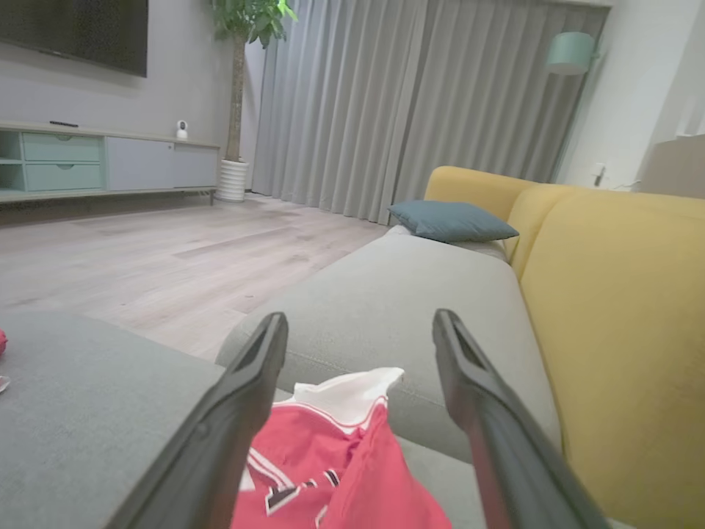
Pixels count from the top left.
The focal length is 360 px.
Query: Is the distance from the camera to the crumpled red jersey at <326, 455> smaller than the distance from the camera to pixel <164, 289>? (yes/no)
Result: yes
Query: Which one is more in the foreground, the yellow backrest at <678, 330> or pixel <361, 265>?
Result: the yellow backrest at <678, 330>
Query: Along the viewing direction, how far away is the blue pillow at <449, 220>? No need to be exact.
Result: ~160 cm
Query: By what amount is pixel <343, 119> deeper than pixel <147, 332>? No need to be exact.
Result: ~260 cm
